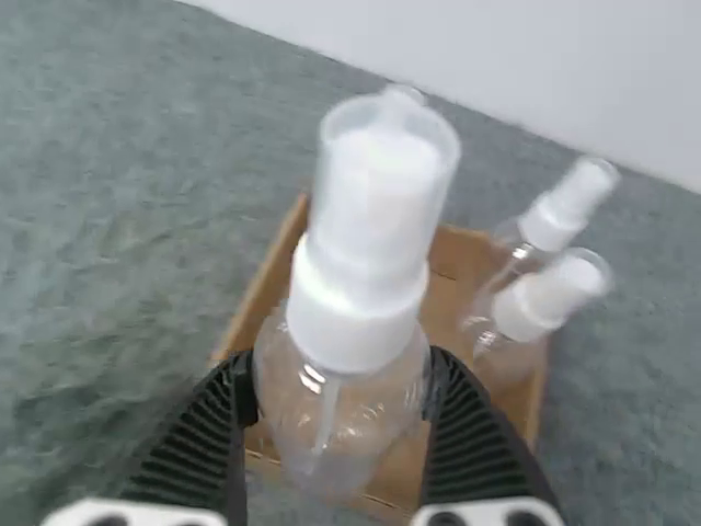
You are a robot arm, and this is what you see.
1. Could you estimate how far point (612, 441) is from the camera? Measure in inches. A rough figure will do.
11 inches
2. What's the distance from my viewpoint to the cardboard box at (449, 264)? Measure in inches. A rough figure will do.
12 inches
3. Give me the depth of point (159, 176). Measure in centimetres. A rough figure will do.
33 centimetres
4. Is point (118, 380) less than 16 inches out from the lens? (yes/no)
Yes
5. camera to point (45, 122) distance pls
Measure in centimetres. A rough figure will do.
35 centimetres
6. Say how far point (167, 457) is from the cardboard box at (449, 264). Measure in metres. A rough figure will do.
0.25 metres
